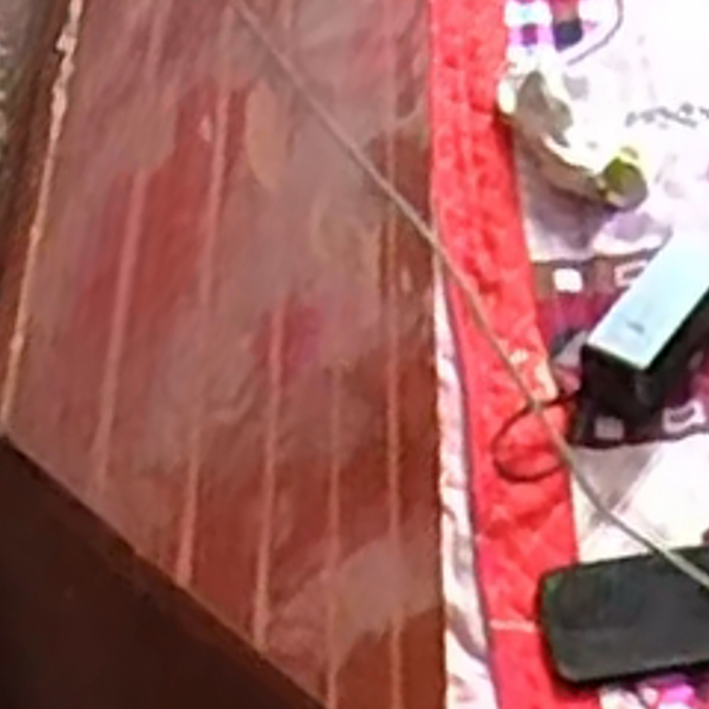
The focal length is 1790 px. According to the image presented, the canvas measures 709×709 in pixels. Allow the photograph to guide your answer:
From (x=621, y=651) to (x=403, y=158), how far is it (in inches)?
16.44

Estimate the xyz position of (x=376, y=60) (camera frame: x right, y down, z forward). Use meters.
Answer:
(0.018, -0.242, 1.460)

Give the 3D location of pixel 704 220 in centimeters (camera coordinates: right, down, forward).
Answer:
(24.6, -9.4, 124.4)

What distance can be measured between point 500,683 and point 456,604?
0.062m

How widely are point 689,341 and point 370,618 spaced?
28.6 centimetres

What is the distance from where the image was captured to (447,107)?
136.5 centimetres

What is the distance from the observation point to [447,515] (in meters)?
1.133

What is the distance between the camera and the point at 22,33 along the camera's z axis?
886mm

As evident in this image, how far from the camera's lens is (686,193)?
4.168 feet

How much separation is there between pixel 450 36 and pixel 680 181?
0.235m

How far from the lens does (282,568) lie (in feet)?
3.543

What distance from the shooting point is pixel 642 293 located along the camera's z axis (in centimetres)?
116.2

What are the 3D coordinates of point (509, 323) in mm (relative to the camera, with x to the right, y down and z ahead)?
(106, -21, 1222)

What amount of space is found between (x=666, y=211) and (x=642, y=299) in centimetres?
13.3

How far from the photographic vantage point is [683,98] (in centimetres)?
132.9

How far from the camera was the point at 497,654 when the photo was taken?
1.061 m

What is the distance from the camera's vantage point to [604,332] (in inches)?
44.80
